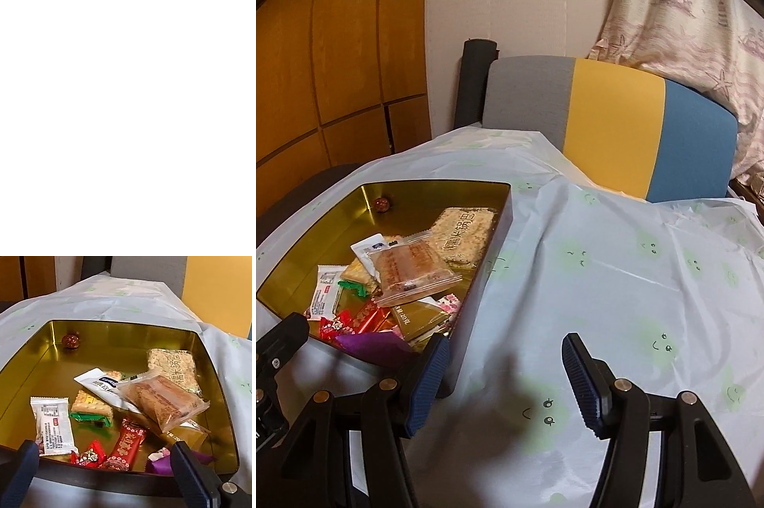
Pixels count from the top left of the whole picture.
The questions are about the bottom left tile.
Query: 0.69 in of clearance, enough for the white packet at <51, 424>? Yes or no?
Result: no
